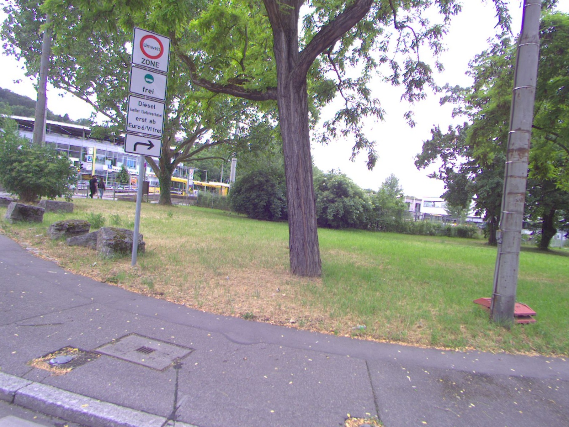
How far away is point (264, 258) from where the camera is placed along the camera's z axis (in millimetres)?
8240

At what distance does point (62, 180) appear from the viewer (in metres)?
16.3

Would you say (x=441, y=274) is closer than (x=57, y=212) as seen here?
Yes

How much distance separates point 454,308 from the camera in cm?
546

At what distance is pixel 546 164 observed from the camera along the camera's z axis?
454 inches

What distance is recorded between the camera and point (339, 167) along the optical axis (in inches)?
977

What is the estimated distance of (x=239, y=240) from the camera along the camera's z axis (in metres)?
10.9

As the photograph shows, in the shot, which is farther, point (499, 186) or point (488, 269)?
point (499, 186)

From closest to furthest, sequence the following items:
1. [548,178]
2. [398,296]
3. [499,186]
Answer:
[398,296], [548,178], [499,186]

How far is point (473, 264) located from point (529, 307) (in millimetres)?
6482

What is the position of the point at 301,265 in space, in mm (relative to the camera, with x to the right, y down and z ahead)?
(329, 952, 6635)

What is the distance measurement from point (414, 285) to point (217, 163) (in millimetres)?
27063

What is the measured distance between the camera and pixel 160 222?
13566 millimetres

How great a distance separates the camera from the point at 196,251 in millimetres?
8297

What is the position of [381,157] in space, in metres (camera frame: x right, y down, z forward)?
(3.04, -1.68, 10.91)

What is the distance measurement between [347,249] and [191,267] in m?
6.14

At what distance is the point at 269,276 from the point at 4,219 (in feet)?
28.1

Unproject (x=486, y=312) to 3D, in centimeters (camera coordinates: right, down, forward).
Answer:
(299, 141, 504)

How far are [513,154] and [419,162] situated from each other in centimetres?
2196

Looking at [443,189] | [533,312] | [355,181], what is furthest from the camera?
[443,189]

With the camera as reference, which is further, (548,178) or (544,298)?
(548,178)

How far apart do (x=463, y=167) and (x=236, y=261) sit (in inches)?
878

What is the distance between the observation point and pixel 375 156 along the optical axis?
10899 millimetres
